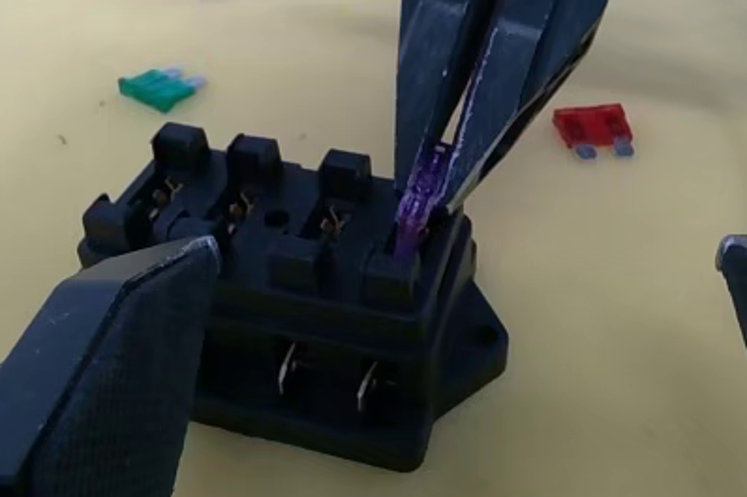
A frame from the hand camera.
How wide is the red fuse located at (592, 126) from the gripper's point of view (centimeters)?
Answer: I'd say 2.1 cm.
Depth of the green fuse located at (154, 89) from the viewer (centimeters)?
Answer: 22.4 cm or so.
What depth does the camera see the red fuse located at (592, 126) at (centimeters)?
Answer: 20.8 cm from the camera.
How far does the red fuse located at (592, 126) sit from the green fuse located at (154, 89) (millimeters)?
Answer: ~131 mm
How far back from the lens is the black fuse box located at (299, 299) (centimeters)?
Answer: The camera is 12.4 cm from the black fuse box located at (299, 299).
